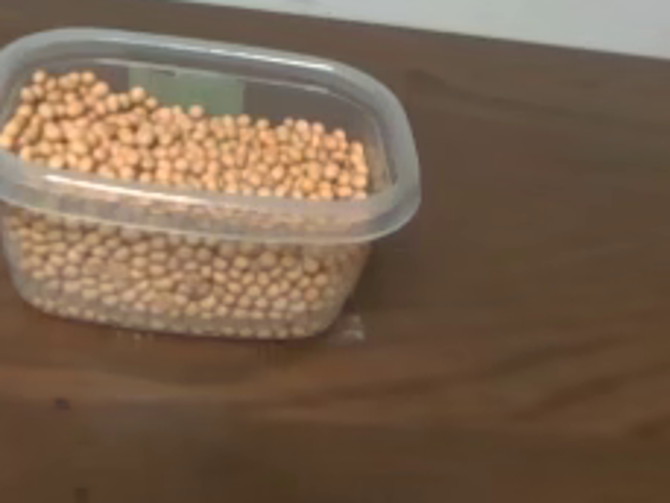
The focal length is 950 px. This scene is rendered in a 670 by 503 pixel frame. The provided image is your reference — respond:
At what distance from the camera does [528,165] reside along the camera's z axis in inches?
20.19

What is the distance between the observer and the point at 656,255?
0.465m

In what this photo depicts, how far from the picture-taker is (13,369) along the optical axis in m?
0.327

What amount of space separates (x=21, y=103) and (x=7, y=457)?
0.417 ft

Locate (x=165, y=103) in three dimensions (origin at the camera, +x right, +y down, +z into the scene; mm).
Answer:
(-70, -61, 383)

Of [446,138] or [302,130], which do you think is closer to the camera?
[302,130]

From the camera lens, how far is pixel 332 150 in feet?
1.249

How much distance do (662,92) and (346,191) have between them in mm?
355

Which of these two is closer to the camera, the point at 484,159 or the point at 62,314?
the point at 62,314

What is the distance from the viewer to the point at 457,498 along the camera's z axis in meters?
0.323

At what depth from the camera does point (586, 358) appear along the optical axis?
0.393 m

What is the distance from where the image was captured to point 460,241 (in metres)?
0.444

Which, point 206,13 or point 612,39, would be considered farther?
point 612,39

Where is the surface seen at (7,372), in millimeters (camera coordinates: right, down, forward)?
(-113, 41, 325)

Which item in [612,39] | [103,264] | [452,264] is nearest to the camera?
[103,264]

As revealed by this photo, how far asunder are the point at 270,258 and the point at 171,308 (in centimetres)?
4.4

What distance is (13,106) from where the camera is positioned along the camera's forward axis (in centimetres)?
33.6

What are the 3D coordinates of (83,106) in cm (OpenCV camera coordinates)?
(-9.8, -5.6, 36.1)

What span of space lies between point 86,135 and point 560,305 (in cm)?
21.3

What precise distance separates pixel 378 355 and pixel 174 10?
312 millimetres

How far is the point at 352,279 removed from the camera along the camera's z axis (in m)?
0.344

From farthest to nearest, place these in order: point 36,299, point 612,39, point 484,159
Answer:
1. point 612,39
2. point 484,159
3. point 36,299

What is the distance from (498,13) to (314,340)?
0.345 m
